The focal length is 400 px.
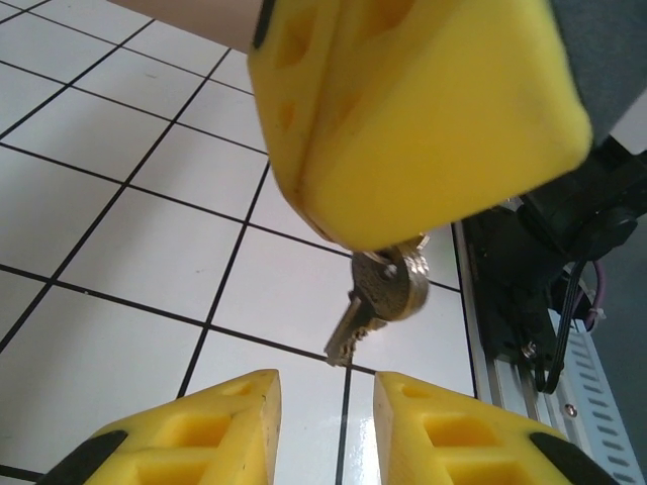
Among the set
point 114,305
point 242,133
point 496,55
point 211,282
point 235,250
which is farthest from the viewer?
point 242,133

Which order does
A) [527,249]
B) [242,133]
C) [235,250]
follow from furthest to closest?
[242,133] > [527,249] > [235,250]

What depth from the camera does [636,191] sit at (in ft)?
0.863

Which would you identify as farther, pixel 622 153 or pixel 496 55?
pixel 622 153

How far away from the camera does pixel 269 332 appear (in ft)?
0.896

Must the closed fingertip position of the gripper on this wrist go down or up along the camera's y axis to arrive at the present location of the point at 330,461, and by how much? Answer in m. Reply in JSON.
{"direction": "down", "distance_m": 0.092}

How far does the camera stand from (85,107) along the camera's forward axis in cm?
36.1

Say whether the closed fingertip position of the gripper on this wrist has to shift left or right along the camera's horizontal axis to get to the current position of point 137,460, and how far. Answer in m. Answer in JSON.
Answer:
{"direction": "left", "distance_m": 0.028}

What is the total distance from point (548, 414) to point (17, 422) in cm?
34.1

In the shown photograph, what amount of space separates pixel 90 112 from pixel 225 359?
0.868 ft

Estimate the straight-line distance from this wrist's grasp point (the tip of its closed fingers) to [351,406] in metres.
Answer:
0.179

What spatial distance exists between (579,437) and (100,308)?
34.9 cm

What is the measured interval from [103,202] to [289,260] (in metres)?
0.147

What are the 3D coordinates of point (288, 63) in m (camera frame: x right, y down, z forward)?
(-0.005, -0.029, 0.064)

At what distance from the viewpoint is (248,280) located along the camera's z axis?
0.969ft

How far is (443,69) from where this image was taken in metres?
0.044

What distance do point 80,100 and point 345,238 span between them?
1.321 ft

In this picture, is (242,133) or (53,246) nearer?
(53,246)

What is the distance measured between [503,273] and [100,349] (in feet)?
1.046

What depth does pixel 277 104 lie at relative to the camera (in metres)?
0.063

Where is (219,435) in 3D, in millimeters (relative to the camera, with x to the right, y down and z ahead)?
(-18, 35, 72)

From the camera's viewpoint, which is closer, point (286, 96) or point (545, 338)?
point (286, 96)

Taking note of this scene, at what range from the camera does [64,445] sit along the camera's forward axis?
198mm

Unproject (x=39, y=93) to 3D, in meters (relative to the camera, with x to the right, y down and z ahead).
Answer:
(-0.252, -0.135, 0.354)

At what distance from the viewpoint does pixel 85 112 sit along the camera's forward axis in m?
0.356

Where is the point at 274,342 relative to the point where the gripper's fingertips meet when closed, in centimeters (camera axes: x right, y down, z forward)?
(-3.3, 3.2, 17.6)

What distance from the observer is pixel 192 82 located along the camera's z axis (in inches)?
17.35
